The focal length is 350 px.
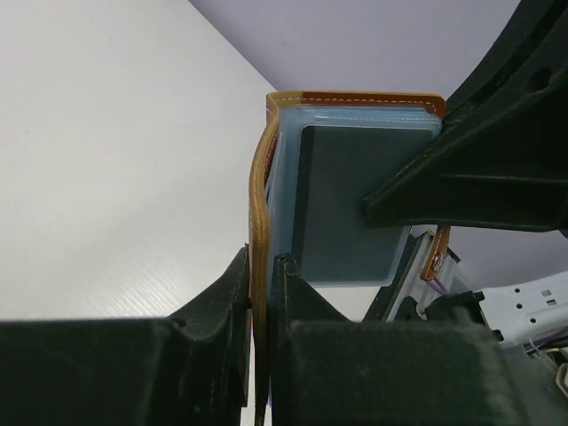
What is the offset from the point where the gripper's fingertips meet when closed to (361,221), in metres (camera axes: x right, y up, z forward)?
(0.042, 0.017, 0.015)

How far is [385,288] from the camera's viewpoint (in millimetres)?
565

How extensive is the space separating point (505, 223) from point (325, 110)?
93 mm

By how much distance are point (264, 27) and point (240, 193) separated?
0.405 meters

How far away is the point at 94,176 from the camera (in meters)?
0.408

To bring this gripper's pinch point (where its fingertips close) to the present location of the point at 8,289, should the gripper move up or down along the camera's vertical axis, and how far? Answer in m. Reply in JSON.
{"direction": "down", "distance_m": 0.046}

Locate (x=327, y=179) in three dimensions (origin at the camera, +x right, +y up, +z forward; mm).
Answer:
(17, 16, 149)

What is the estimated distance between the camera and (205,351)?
0.142 feet

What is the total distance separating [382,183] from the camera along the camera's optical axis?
0.153 metres

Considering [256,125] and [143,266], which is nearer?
[143,266]

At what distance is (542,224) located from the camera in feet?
0.481

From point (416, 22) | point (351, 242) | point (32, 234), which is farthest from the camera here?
point (416, 22)

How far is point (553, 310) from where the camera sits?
1.200 feet

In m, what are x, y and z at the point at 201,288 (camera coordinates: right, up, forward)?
(-0.099, -0.083, 0.401)

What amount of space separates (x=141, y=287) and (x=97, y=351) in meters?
0.368

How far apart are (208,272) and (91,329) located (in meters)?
0.395

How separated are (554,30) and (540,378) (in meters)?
0.752

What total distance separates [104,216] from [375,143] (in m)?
0.346

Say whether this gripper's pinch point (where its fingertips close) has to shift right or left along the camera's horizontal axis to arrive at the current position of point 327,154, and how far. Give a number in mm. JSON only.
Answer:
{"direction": "right", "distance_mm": 23}

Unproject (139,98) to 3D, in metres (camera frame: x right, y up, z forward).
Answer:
(-0.219, 0.178, 0.515)

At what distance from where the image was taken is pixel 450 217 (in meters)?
0.156

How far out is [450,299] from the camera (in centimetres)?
43.4

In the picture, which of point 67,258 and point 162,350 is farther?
point 67,258

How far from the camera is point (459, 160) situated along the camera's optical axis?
0.456 feet

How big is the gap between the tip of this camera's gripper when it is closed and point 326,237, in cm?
3.3

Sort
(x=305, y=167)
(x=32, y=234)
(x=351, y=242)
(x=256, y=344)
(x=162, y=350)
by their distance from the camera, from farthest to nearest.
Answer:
(x=32, y=234), (x=351, y=242), (x=305, y=167), (x=256, y=344), (x=162, y=350)

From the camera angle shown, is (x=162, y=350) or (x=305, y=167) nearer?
(x=162, y=350)
